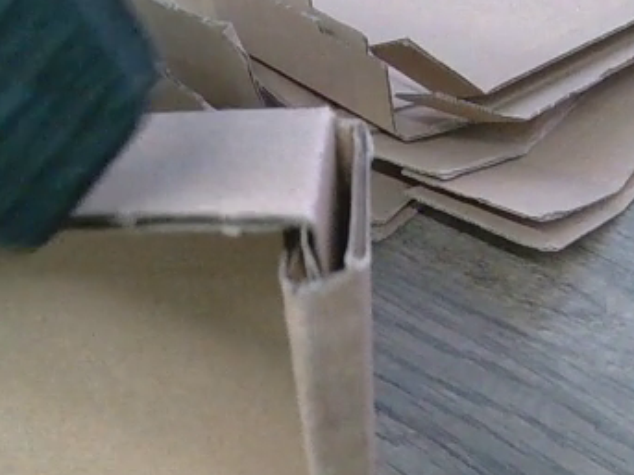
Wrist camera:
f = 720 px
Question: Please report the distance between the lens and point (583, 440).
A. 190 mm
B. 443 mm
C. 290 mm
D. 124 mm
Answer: A

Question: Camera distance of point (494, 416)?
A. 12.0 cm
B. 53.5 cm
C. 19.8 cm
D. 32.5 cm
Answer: C

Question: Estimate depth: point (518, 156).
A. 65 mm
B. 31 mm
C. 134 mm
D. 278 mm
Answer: D

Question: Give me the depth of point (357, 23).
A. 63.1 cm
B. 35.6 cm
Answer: B

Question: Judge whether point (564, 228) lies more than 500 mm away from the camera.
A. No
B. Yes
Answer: A

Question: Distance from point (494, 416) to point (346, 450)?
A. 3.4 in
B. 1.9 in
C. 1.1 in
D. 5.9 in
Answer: D

